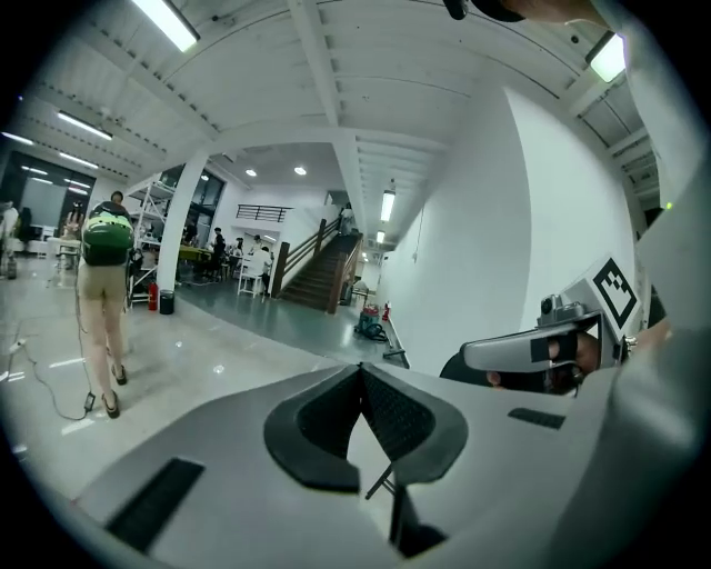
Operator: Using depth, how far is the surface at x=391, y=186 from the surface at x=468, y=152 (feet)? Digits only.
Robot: 6.5
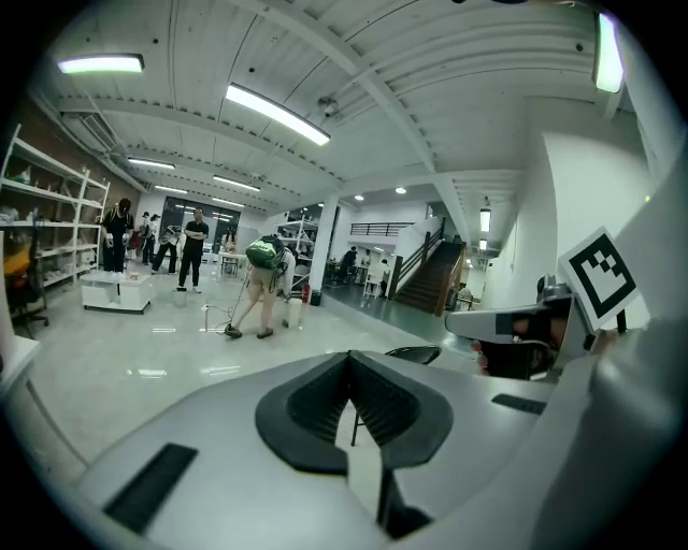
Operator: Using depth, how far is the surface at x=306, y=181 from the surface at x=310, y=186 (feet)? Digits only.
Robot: 1.0
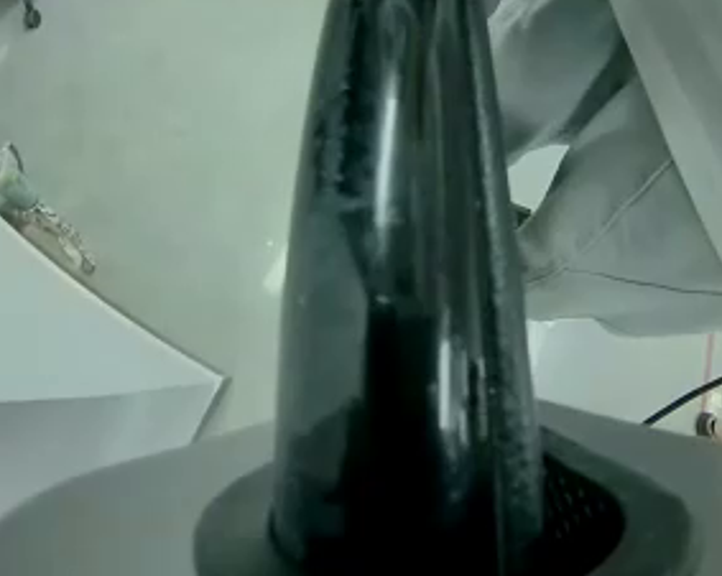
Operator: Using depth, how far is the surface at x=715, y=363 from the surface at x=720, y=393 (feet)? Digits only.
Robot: 0.4
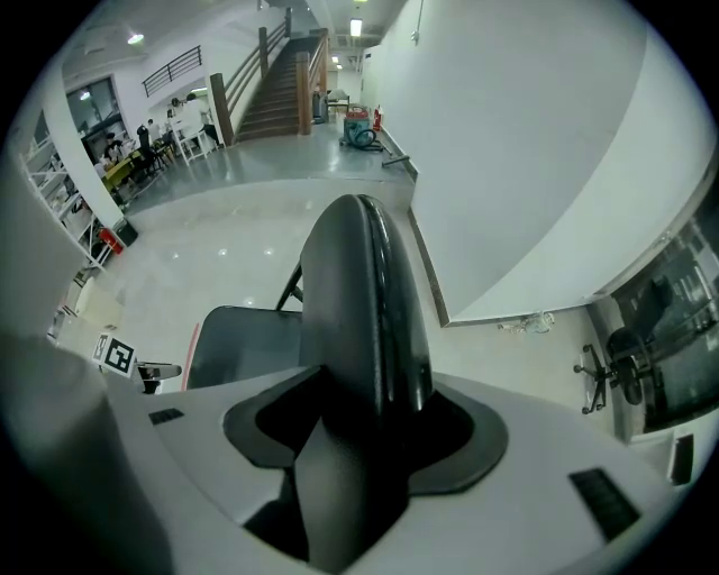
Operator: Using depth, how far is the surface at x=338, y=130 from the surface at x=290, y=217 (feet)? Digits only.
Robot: 7.3
